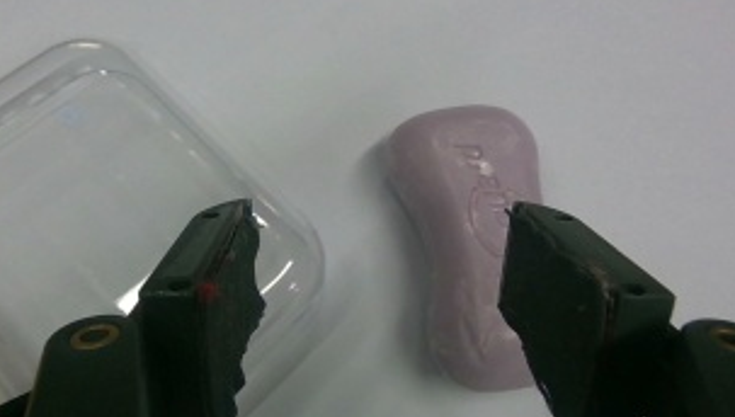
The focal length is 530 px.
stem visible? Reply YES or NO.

NO

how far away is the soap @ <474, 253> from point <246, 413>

~8.5 cm

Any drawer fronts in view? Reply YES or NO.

NO

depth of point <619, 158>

~20.9 cm

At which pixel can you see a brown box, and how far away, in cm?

No brown box in view, so I can't say.

